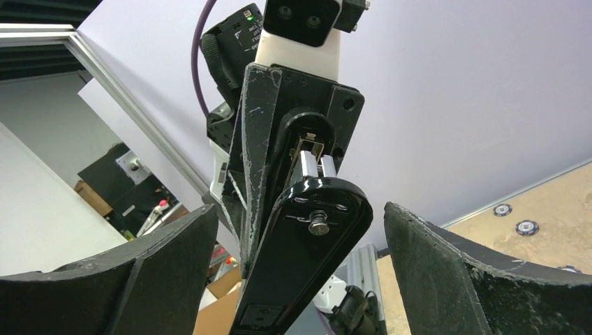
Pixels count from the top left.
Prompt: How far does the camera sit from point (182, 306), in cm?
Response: 10.6 centimeters

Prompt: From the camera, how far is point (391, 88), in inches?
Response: 28.0 inches

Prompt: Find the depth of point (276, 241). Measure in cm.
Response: 11.8 centimeters

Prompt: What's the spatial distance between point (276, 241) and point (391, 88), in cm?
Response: 67.0 centimeters

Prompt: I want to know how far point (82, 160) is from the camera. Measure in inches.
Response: 112.4 inches

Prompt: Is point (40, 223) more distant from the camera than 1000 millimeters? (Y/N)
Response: Y

